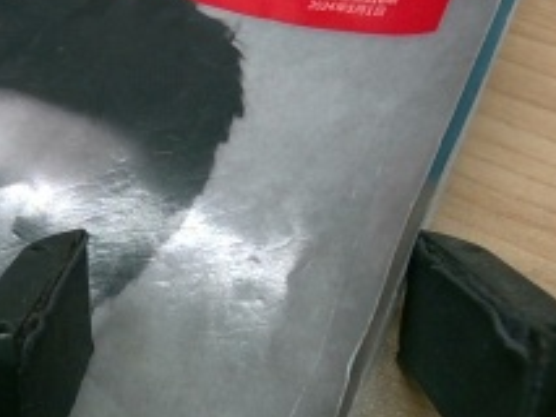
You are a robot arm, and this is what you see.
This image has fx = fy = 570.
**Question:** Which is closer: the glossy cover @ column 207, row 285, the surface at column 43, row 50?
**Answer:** glossy cover @ column 207, row 285

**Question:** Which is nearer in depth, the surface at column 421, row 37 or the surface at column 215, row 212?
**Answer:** surface at column 215, row 212

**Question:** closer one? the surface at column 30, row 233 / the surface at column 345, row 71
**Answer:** surface at column 30, row 233

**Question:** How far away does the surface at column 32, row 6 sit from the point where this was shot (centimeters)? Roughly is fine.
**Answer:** 14

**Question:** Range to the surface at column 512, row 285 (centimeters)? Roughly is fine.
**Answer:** 8

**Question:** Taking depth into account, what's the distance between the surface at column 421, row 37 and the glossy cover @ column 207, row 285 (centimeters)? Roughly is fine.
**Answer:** 8

